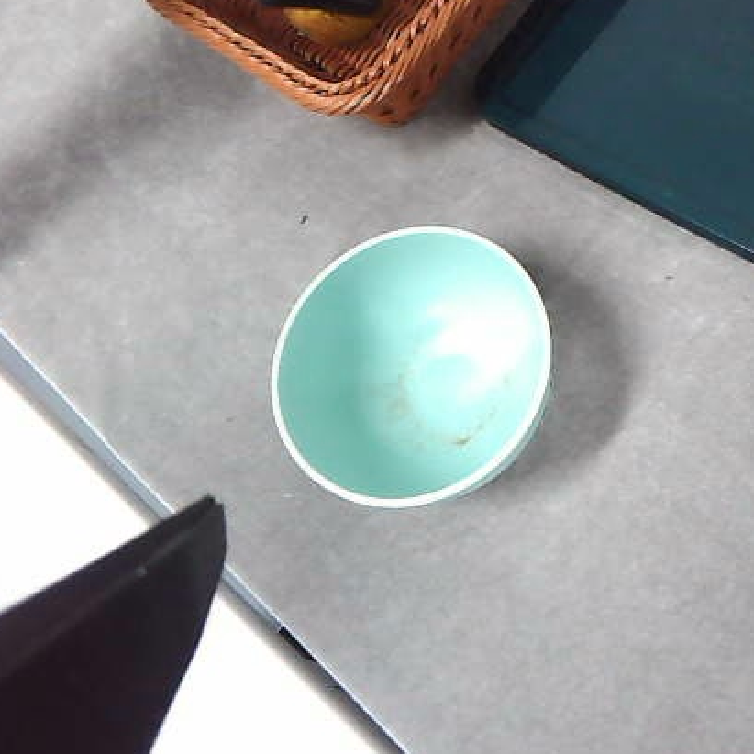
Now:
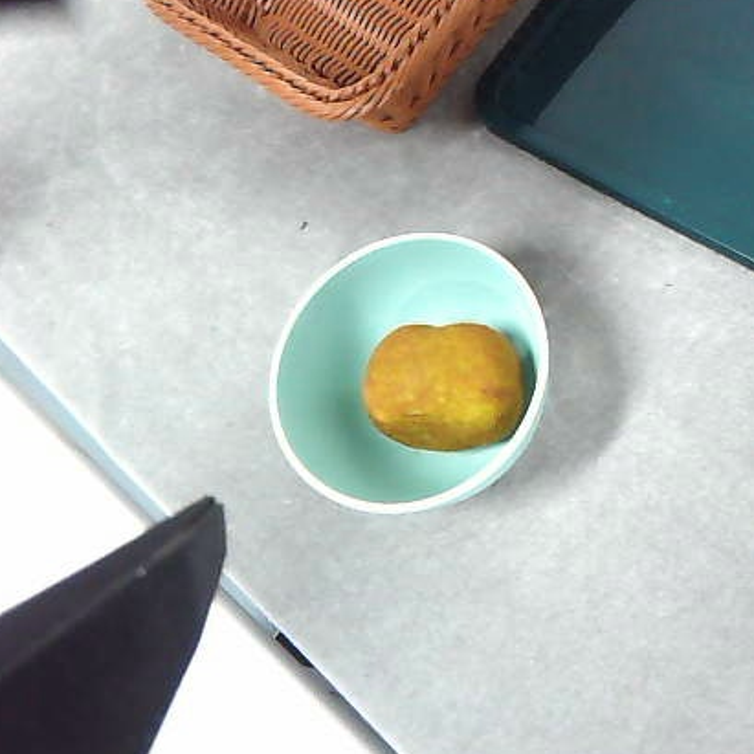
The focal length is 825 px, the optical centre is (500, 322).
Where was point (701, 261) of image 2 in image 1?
[702, 254]
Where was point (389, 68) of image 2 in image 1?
[388, 61]
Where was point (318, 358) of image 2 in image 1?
[318, 352]
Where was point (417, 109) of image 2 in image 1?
[417, 102]
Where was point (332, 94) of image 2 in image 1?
[332, 87]
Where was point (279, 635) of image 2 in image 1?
[282, 629]
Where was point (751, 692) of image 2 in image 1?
[752, 685]
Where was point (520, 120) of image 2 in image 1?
[520, 113]
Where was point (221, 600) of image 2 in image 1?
[223, 595]
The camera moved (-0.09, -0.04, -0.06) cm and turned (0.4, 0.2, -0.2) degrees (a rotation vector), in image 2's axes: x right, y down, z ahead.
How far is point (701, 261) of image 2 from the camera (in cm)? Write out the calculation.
In image 1: (702, 254)
Lens distortion: small
Without the rotation = (702, 254) rotated by (-0.4, -0.2, 0.2) degrees = (699, 261)
Shift in x = 699 - 701 = -2 px, too small to triangulate
Depth by eye ~ 37.9 cm
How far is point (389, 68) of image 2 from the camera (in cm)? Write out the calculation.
In image 1: (388, 61)
Lens distortion: small
Without the rotation = (388, 61) rotated by (-0.4, -0.2, 0.2) degrees = (386, 67)
Shift in x = 386 - 389 = -3 px, too small to triangulate
Depth by eye ~ 38.9 cm
